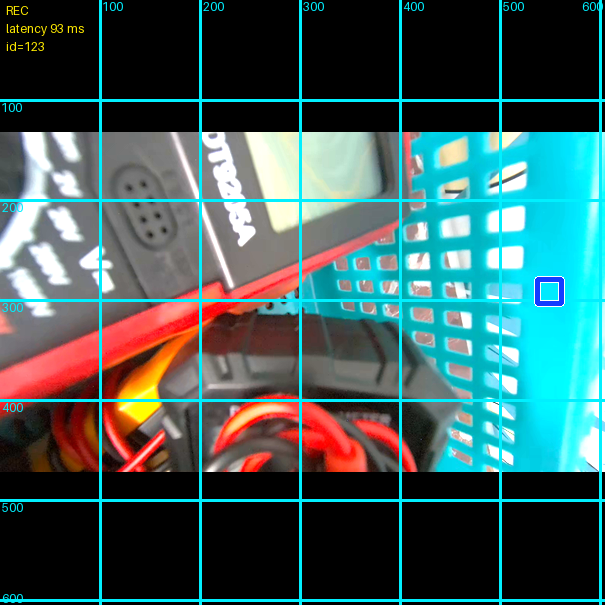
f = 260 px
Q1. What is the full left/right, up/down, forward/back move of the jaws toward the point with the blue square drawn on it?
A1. Right by 7.3 cm, then up by 6.1 cm, then forward by 0.7 cm

